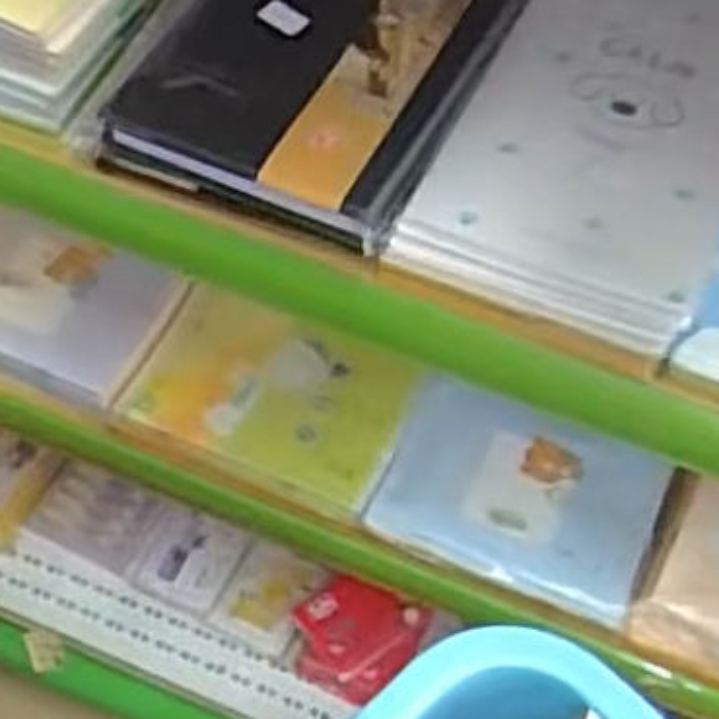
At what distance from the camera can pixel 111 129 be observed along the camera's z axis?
0.627m

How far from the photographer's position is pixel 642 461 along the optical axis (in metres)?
0.870

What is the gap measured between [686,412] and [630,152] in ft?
0.427

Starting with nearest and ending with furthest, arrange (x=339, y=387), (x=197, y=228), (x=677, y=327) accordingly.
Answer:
(x=677, y=327)
(x=197, y=228)
(x=339, y=387)

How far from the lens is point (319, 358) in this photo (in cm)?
91.4

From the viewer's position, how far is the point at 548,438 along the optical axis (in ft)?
2.912

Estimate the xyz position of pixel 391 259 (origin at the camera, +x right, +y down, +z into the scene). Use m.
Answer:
(0.015, -0.047, 0.617)

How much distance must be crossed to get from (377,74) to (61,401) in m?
0.381

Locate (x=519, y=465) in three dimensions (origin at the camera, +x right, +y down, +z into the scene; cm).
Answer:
(10.8, 7.2, 87.1)

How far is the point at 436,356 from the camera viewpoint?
64.2cm

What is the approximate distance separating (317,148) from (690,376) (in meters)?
0.202

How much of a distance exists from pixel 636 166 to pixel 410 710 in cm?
27.9

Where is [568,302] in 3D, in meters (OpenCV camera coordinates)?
(0.096, -0.026, 0.596)

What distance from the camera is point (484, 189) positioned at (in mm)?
611

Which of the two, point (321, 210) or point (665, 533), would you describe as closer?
point (321, 210)

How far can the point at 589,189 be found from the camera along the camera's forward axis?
2.024 feet

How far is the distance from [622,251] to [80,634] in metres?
0.730

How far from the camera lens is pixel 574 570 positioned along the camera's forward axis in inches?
32.36

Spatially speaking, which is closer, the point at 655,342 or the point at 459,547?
the point at 655,342

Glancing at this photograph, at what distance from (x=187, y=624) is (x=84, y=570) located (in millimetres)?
111

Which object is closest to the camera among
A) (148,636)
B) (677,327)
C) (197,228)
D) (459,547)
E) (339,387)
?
(677,327)

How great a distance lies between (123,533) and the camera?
1194mm

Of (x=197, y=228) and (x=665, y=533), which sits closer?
(x=197, y=228)
